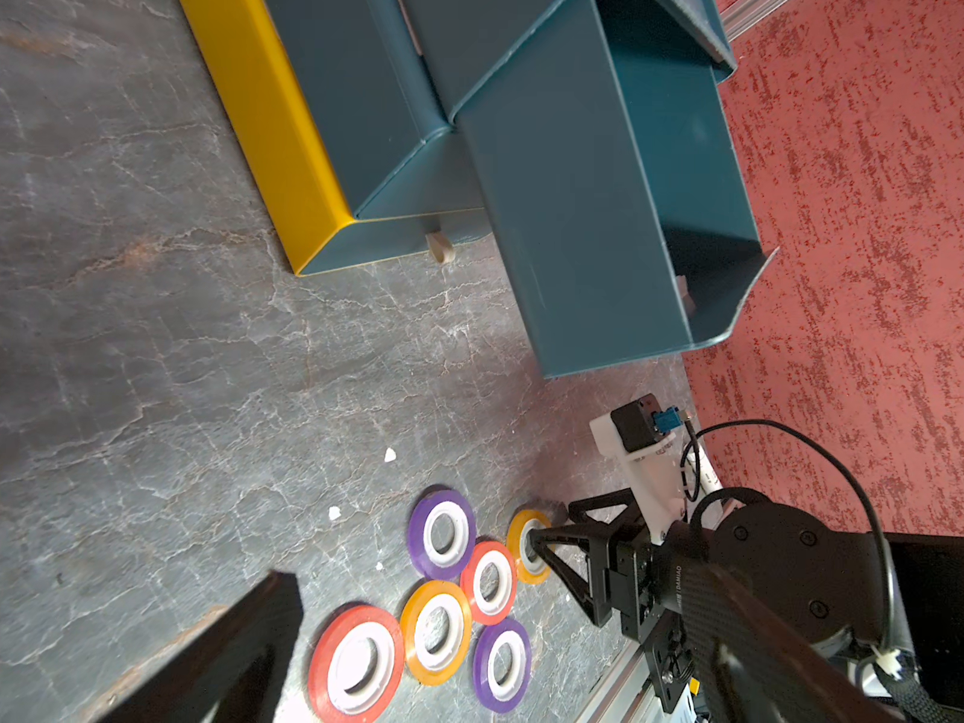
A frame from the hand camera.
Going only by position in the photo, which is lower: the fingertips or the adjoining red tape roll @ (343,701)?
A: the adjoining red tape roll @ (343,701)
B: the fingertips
A: the adjoining red tape roll @ (343,701)
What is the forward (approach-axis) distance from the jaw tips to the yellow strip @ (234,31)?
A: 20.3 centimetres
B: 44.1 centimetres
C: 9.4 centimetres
A: 20.3 centimetres
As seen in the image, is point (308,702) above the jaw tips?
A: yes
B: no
B: no
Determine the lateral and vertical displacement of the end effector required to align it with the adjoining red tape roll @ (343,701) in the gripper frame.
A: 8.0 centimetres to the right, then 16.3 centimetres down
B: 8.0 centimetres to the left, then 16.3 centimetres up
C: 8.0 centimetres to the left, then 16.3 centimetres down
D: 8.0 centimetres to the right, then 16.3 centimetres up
C: 8.0 centimetres to the left, then 16.3 centimetres down
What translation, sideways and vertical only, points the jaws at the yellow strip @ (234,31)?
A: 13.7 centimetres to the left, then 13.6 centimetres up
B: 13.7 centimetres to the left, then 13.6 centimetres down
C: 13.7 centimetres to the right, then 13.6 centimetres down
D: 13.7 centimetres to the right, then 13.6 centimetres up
A: 13.7 centimetres to the left, then 13.6 centimetres up
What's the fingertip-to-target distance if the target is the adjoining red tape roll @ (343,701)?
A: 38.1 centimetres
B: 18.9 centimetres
B: 18.9 centimetres
